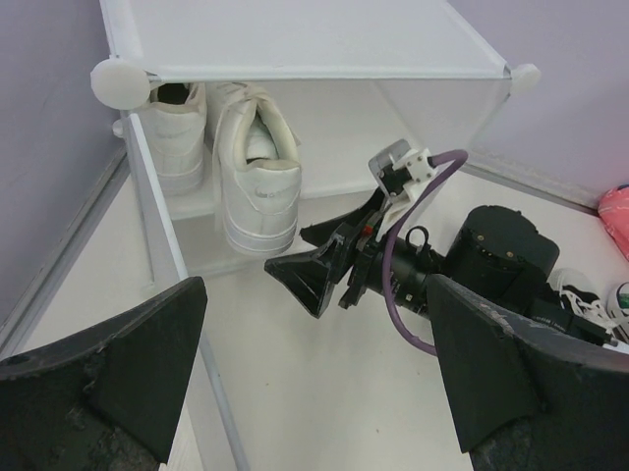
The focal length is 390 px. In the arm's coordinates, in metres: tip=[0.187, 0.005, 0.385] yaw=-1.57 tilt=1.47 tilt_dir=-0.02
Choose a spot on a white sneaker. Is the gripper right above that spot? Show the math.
White sneaker: at (267, 177)
Spot straight below the gripper: (230, 420)
Error right in the image ≈ -0.010 m (as if seen from straight overhead; perspective puts the point's pixel right of the landing spot)
Error up in the image ≈ 0.156 m
Image right, in the arm's axes = (cos(yaw), sin(yaw)) = (cos(-1.57), sin(-1.57)) = (0.001, -1.000)
Image up, in the arm's axes = (-sin(yaw), cos(yaw)) = (1.000, 0.001)
Move = error right × image right + error up × image up = -0.010 × (0.001, -1.000) + 0.156 × (1.000, 0.001) = (0.156, 0.010) m
New position = tip + move = (0.187, 0.005) + (0.156, 0.010) = (0.343, 0.015) m
Distance to move = √(0.156² + 0.010²) = 0.156 m
Lined up (within 0.02 m)? 0.156 ≥ 0.02, so no
